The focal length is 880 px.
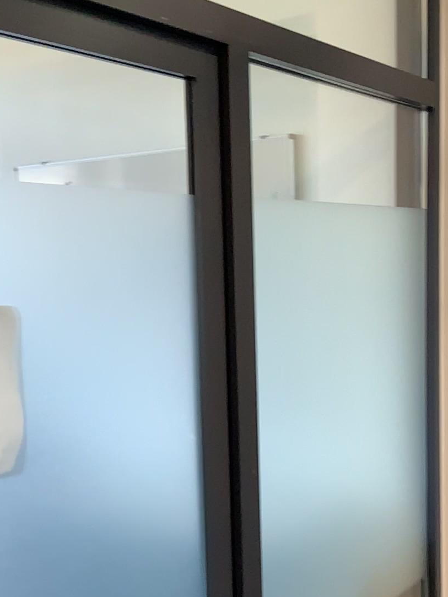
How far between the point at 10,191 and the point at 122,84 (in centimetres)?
228

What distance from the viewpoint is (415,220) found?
296cm

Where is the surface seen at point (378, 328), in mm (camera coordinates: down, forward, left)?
(97, 2845, -501)

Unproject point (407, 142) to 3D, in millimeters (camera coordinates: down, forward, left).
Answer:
(-514, 2920, -605)

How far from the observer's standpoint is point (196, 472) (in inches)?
76.6

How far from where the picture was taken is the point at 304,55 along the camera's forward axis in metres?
2.16

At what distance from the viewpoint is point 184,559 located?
1.92m

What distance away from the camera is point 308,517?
2264 mm

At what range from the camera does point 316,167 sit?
319 cm

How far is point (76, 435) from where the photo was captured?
1641 mm

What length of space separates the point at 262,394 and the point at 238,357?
149 mm

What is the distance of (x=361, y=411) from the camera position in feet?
8.39

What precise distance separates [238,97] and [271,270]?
1.35 feet

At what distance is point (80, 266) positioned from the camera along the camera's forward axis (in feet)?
5.42

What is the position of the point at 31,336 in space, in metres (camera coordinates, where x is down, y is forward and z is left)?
(0.07, 1.56, 0.34)
